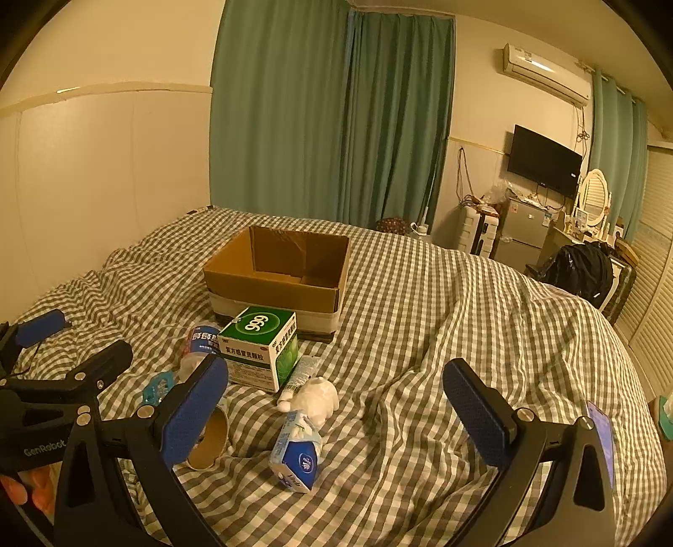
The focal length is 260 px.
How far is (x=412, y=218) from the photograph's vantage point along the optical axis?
7.620 ft

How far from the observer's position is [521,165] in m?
1.593

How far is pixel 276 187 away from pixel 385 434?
142.1 cm

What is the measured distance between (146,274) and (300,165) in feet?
4.353

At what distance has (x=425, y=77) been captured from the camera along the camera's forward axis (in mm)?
1674

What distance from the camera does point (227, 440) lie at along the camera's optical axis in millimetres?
237

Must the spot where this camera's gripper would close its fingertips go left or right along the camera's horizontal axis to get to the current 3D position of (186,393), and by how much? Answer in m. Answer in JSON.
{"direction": "left", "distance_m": 0.053}

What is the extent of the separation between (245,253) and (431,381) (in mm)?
421

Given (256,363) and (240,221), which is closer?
(256,363)

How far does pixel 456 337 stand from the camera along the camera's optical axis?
404mm

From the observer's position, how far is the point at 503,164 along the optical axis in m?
1.699

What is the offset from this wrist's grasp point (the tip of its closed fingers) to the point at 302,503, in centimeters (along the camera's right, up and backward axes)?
(-3.1, -16.0, -3.7)

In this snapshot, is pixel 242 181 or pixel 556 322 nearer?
pixel 556 322

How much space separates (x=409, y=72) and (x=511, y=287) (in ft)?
7.234

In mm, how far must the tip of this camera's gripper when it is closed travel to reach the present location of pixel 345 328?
325

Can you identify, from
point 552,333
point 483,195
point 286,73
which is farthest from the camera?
point 483,195

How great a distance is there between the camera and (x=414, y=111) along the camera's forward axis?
188.1 cm

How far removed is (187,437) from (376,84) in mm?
2566

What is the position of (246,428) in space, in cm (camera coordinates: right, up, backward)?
(-10.2, -16.5, -24.9)

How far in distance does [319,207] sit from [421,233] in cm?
84.8

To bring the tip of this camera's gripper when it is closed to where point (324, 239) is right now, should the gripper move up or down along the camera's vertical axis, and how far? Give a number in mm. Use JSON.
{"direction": "up", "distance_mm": 123}

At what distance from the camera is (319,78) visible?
1.404 meters

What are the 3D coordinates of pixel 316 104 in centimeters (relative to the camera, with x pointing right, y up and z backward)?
(-13.7, 124.7, -150.8)

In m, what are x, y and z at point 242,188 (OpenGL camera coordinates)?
(-0.462, 0.463, -1.160)

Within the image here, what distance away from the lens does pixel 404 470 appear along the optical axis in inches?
8.41

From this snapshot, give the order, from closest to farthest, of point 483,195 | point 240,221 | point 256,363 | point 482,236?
1. point 256,363
2. point 240,221
3. point 482,236
4. point 483,195

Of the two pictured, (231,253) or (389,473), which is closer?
(389,473)
